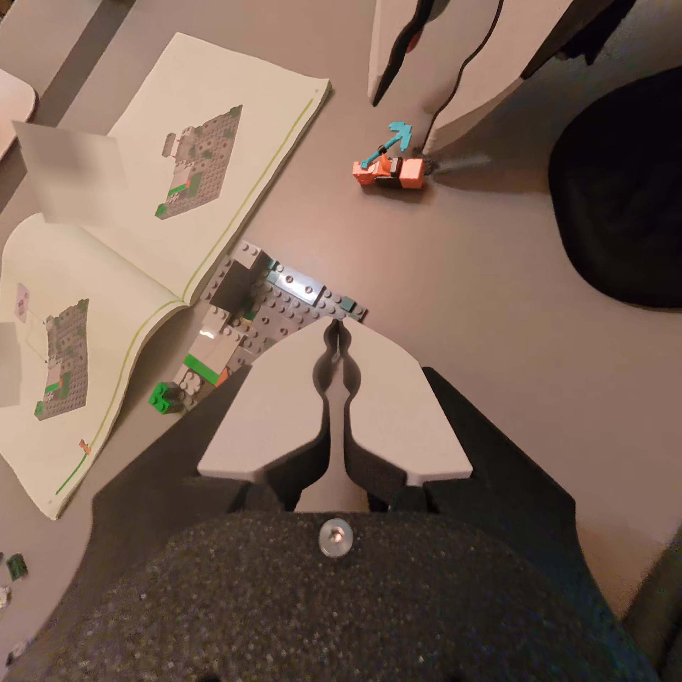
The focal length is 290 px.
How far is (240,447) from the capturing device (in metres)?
0.068

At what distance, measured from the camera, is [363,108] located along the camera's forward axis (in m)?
0.209

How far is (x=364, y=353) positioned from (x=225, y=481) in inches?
2.29

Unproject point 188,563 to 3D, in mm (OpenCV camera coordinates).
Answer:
(-24, 35, 46)

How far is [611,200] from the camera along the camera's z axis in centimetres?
14.7

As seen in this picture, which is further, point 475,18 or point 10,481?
point 10,481

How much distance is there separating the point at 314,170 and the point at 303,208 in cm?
3.0

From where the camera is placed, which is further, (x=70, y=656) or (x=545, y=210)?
(x=545, y=210)

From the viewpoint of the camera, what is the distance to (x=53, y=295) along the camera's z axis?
22.6 centimetres

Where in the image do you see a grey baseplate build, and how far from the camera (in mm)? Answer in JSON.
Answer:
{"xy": [280, 313], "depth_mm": 197}

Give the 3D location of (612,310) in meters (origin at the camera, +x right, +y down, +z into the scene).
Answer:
(0.147, -0.016, 0.155)

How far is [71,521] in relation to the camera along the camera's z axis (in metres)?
0.212

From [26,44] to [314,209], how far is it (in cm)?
42.4

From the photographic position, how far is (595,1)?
0.344ft

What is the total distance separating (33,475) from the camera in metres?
0.225

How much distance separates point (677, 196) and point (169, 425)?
0.323 meters

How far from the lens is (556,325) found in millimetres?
160

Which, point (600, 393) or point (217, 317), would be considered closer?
point (600, 393)

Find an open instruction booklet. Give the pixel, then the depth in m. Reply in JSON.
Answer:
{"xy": [184, 147], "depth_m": 0.241}
